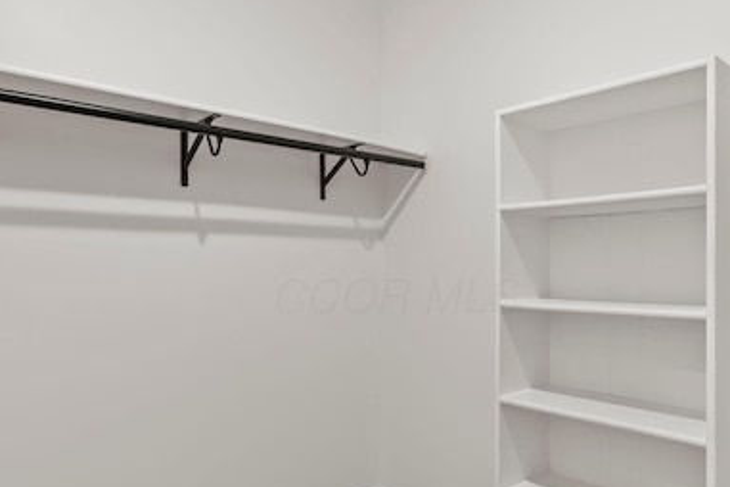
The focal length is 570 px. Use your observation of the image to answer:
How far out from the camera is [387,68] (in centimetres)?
295

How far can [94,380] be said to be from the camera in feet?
6.64

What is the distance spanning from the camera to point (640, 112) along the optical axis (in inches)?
75.3

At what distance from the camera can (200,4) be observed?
2380mm

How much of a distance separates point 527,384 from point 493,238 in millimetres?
651

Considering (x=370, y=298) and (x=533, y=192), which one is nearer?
(x=533, y=192)

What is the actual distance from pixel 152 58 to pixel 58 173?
56 centimetres

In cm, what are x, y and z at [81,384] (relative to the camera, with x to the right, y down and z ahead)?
(-98, 50, 200)

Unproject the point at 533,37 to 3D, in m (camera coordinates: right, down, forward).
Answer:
(0.67, -0.80, 2.28)

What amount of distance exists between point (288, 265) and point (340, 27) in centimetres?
118

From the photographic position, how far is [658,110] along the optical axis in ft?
6.16

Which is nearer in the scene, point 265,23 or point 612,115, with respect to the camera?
point 612,115

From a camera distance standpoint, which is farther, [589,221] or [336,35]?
[336,35]

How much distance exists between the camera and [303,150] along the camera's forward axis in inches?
95.7

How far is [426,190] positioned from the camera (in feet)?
8.83

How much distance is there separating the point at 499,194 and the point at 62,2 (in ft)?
5.29

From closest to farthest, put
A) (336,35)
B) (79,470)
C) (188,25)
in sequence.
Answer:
1. (79,470)
2. (188,25)
3. (336,35)

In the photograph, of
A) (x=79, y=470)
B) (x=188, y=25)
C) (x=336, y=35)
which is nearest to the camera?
(x=79, y=470)

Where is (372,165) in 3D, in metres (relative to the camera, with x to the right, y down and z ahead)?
(0.05, -0.38, 2.87)

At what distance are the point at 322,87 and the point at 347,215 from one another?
0.61 meters

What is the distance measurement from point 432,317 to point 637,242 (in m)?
1.02

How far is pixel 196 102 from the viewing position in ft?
7.07

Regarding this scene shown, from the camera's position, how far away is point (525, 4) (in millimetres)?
2311
